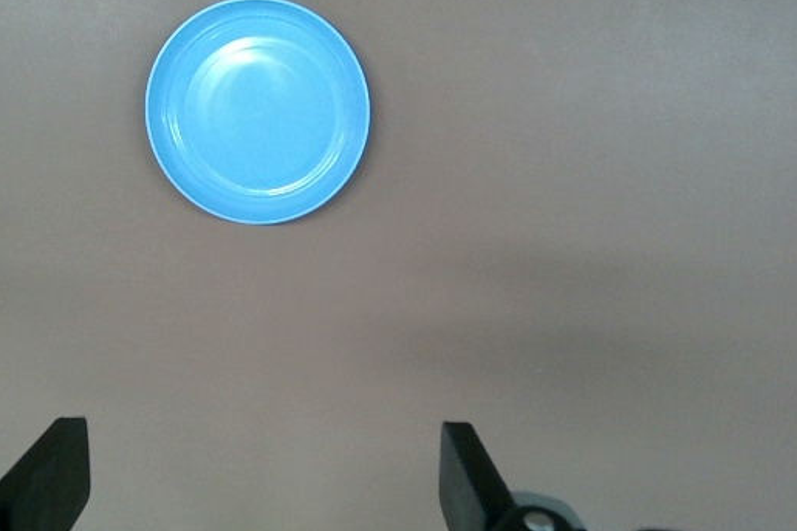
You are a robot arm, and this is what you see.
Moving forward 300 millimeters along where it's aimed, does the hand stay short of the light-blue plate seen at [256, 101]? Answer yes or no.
Yes.
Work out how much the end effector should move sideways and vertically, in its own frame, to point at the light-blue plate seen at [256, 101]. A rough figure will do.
Left 3 centimeters, then up 12 centimeters.
